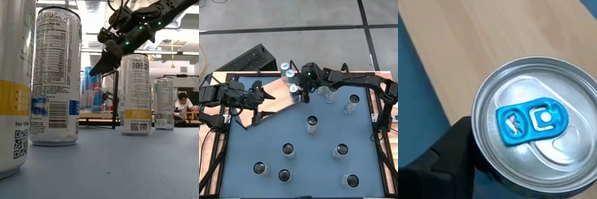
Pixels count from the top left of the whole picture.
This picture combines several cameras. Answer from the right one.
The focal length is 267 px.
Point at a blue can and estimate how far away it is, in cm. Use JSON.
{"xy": [544, 138], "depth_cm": 9.4}
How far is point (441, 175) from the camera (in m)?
0.06
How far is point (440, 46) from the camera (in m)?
0.26
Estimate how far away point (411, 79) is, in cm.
28.1
